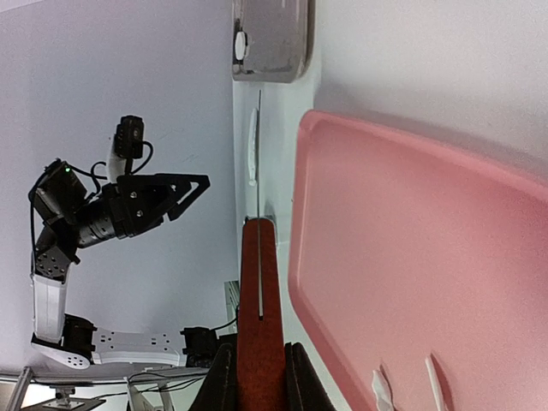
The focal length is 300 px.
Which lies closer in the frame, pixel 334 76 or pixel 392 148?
pixel 392 148

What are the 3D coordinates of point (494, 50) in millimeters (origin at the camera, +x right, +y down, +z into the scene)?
(97, -67, 88)

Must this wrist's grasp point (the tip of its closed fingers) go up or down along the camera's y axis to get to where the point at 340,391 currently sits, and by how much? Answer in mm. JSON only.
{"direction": "down", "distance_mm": 119}

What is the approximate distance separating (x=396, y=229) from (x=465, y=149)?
2.73 inches

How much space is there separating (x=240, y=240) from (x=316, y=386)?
0.637m

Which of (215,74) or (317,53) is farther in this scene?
(215,74)

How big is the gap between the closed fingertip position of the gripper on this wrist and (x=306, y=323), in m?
0.226

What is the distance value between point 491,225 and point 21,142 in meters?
0.798

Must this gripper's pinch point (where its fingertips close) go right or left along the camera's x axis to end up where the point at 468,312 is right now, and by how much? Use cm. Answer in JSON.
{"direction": "right", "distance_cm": 9.7}

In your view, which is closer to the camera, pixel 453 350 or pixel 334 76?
pixel 453 350

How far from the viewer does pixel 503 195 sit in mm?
96

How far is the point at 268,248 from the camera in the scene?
123mm

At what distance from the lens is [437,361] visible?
13.3 centimetres

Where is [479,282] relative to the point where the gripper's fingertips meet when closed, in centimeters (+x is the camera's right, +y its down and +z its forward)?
(9.7, -1.5, 1.6)

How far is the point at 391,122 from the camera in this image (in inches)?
6.48

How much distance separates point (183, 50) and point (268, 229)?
60.0 cm

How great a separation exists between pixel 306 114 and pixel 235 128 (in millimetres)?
382

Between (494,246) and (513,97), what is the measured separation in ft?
0.211

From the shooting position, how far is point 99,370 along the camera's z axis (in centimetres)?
72.0

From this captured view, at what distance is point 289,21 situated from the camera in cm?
28.2

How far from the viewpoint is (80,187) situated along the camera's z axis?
33.3 cm

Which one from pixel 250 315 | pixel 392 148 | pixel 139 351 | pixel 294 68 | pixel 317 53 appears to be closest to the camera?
pixel 250 315

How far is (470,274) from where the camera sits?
0.116 m

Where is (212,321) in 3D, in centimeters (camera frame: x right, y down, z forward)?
(-15.4, 32.3, 77.6)

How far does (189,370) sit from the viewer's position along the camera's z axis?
0.792 meters

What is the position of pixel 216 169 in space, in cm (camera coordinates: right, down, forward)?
(-11.9, -8.6, 67.3)

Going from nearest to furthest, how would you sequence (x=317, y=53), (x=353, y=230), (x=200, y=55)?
(x=353, y=230) < (x=317, y=53) < (x=200, y=55)
